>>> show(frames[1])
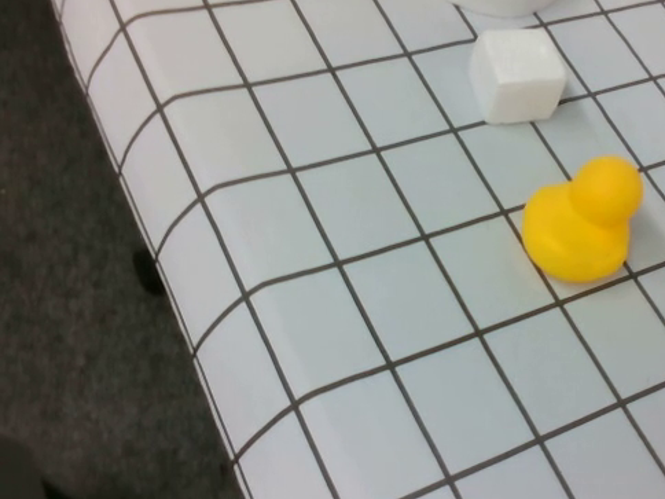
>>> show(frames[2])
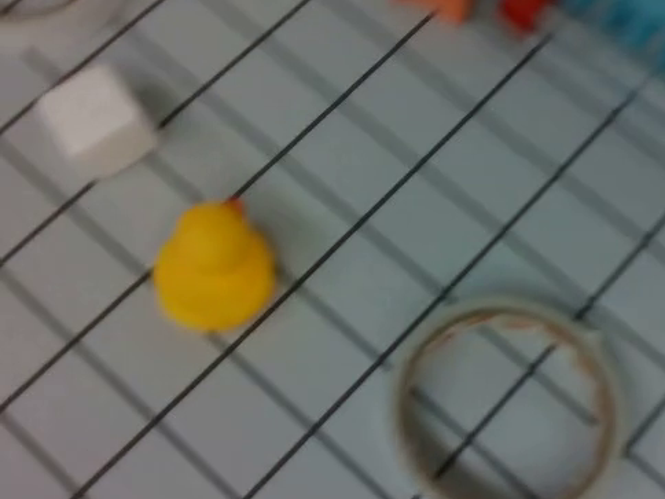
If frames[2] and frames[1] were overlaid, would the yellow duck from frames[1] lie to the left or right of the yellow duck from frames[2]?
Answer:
right
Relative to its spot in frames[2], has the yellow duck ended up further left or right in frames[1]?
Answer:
right
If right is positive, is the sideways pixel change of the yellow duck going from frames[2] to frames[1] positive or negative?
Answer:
positive
